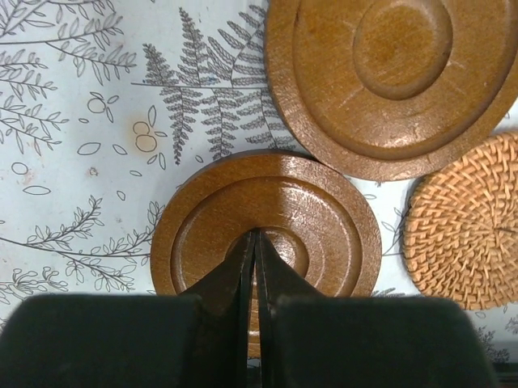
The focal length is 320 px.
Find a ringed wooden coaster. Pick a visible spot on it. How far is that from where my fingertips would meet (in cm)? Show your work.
Where the fingertips would meet: pixel (252, 237), depth ≈ 14.9 cm
Ringed wooden coaster: pixel (202, 234), depth ≈ 14.3 cm
Ahead = object depth - fingertip depth = 14.3 - 14.9 = -0.6 cm
Right of the fingertips ≈ -2.2 cm
Down from the fingertips ≈ -0.2 cm
Total distance = sqrt(ahead^2 + right^2 + down^2) = sqrt((-0.6)^2 + (-2.2)^2 + (-0.2)^2) = 2.3 cm
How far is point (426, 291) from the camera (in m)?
0.17
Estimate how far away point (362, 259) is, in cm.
14.9
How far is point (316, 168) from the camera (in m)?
0.14
